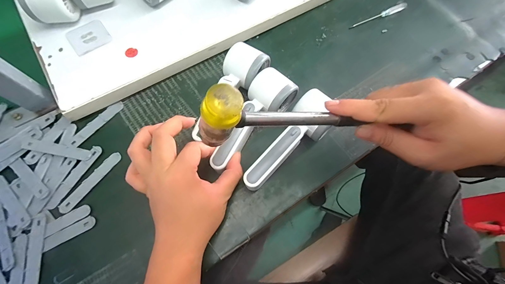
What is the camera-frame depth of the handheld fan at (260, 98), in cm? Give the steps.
Opposite edges: (284, 76), (212, 168)
Actual span across the view ≈ 16.4 cm
Apparent span = √((284 - 212)² + (168 - 76)²) = 117 px
Focal length ≈ 220 px
Depth = focal length · actual span / apparent span = 220 · 16.4 / 117 = 30.8 cm
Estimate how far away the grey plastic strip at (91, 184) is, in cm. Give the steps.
Opposite edges: (119, 153), (60, 212)
Actual span across the view ≈ 11.4 cm
Apparent span = √((119 - 60)² + (212 - 153)²) = 83 px
Depth = focal length · actual span / apparent span = 220 · 11.4 / 83 = 30.2 cm
